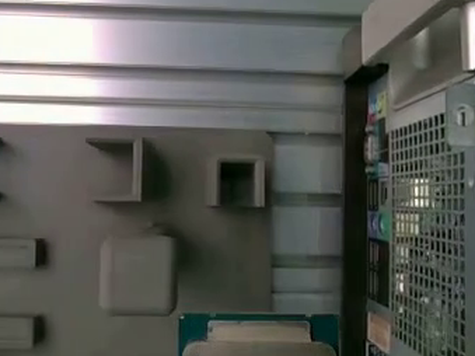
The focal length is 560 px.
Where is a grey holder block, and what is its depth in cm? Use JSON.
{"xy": [234, 184], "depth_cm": 34.3}
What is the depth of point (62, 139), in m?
0.35
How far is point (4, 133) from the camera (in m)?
0.35
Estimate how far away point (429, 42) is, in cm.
25.8
